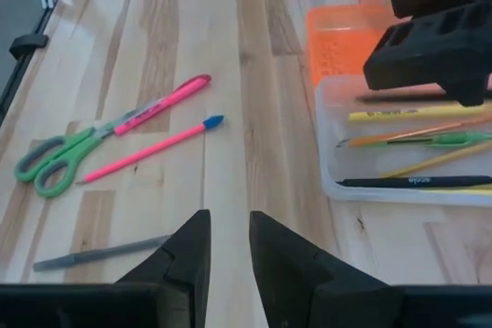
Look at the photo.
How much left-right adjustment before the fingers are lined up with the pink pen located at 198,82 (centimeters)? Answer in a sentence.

Relative to the jaws, the side-to-side position of the pink pen located at 198,82 is 1.5 cm left.

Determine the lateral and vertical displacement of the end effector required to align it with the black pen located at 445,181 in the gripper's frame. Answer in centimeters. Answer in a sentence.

The alignment correction needed for the black pen located at 445,181 in the gripper's own frame is 21.2 cm right and 5.0 cm down.

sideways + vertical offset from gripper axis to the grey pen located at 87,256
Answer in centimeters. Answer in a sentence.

The in-plane displacement from the gripper axis to the grey pen located at 87,256 amounts to 12.3 cm left and 12.6 cm down.

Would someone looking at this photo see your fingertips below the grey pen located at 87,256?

No.

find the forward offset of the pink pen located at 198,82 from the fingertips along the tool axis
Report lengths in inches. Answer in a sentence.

Projected onto the approach axis, the distance from the fingertips to the pink pen located at 198,82 comes to 11.9 in.

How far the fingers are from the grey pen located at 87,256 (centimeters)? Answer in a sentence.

The grey pen located at 87,256 lies roughly 23.2 cm from the fingertips.

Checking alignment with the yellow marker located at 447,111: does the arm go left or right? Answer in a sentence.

The side of the gripper that the yellow marker located at 447,111 is on is the right.

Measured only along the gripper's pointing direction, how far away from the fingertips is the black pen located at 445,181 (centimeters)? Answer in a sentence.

Counting only the direction the gripper points, the black pen located at 445,181 is ahead of the jaw tips by 16.0 cm.

